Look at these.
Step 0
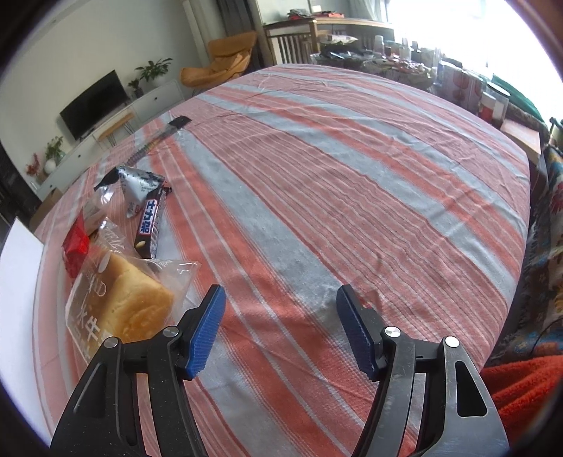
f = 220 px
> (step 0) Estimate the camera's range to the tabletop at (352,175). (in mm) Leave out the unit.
177
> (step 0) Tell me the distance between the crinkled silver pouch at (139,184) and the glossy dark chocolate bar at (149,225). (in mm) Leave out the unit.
70
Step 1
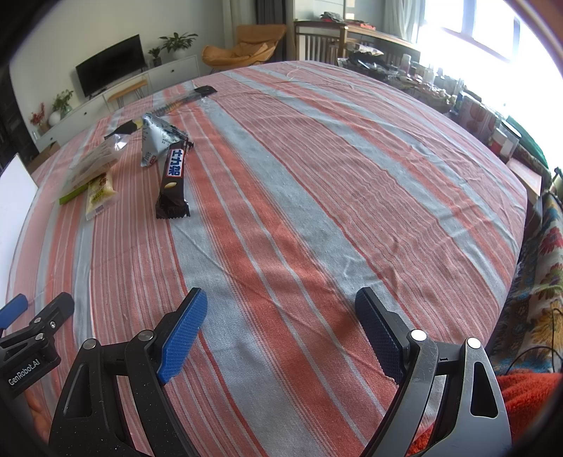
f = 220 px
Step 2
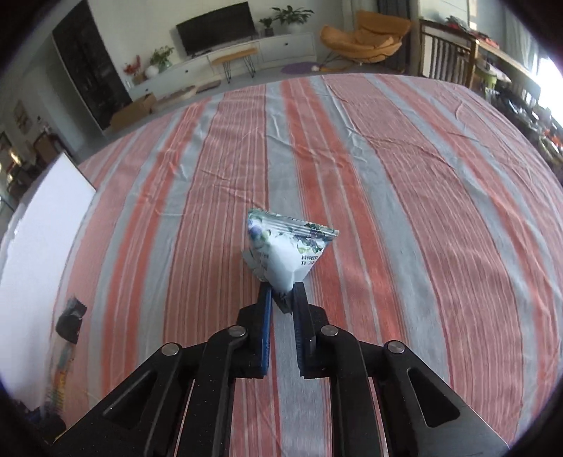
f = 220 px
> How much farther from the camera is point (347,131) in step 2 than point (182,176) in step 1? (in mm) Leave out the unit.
55
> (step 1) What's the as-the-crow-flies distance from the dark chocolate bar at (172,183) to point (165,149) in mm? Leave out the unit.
84
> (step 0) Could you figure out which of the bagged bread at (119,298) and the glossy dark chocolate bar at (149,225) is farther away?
glossy dark chocolate bar
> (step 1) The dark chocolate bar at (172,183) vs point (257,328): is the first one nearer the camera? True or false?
false
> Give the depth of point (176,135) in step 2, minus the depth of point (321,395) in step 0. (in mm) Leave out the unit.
202
